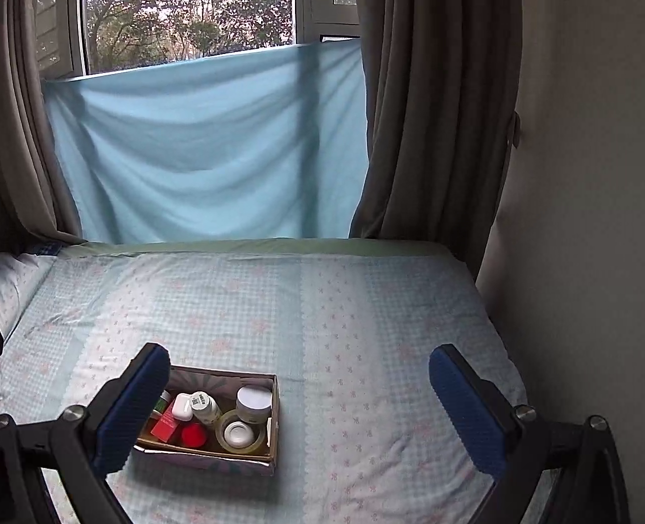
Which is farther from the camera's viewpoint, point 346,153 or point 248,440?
point 346,153

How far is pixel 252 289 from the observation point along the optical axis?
834 mm

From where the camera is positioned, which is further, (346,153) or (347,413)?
(346,153)

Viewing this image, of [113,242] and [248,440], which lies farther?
[113,242]

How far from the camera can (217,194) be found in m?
1.120

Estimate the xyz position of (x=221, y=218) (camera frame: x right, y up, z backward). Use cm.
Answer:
(-40.4, 17.7, -118.4)

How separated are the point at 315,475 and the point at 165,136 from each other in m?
1.136

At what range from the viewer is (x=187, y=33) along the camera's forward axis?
0.757 metres

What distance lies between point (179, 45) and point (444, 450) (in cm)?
136.9

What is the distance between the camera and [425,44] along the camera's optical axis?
0.615 m

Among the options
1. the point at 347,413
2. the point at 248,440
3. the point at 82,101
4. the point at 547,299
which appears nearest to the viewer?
the point at 248,440

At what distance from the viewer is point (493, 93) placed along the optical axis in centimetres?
71.8

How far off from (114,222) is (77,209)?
229mm

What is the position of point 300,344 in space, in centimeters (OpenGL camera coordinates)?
(-5.0, -19.3, -70.2)

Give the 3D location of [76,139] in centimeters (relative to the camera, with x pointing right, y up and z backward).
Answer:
(-100.6, 51.3, -89.1)

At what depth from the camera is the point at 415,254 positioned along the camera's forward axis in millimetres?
960

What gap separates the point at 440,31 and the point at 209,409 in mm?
1033

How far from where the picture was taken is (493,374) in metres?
0.625

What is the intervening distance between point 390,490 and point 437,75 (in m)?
0.981

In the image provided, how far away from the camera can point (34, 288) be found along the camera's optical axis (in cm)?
73.2

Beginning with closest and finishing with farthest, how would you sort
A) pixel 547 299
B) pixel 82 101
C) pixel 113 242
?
pixel 547 299 → pixel 82 101 → pixel 113 242

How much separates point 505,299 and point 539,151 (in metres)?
0.491

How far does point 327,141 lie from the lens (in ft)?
3.360
